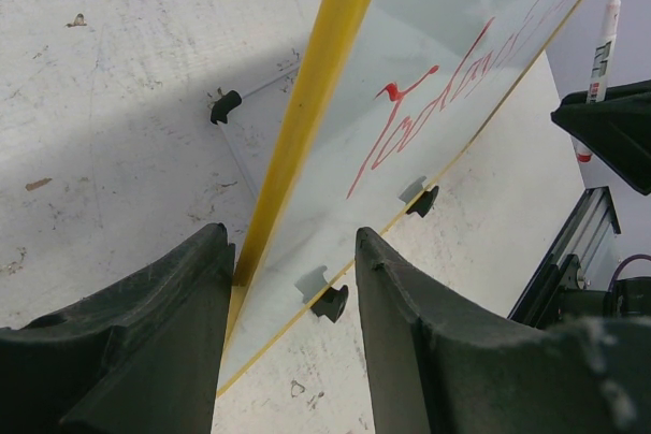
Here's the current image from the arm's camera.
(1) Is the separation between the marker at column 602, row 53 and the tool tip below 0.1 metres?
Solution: No
